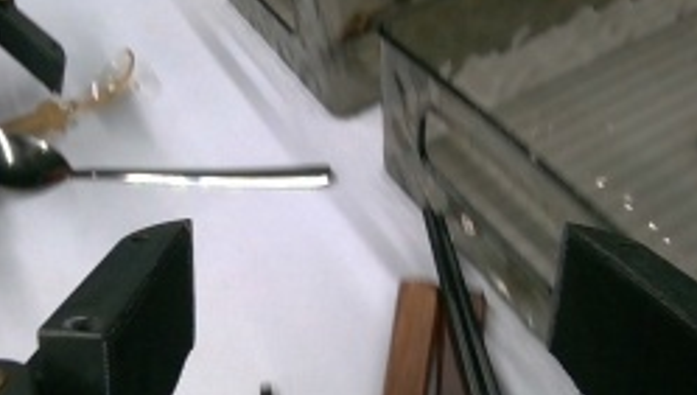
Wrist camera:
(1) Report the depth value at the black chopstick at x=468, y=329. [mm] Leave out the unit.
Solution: 213
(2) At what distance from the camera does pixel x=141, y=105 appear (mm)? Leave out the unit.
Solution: 336
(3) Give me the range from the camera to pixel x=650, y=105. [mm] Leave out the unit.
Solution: 305
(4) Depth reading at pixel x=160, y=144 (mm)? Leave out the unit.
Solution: 312
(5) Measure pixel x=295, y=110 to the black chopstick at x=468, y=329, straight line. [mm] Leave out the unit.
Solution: 159
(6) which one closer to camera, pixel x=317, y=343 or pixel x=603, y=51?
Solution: pixel x=317, y=343
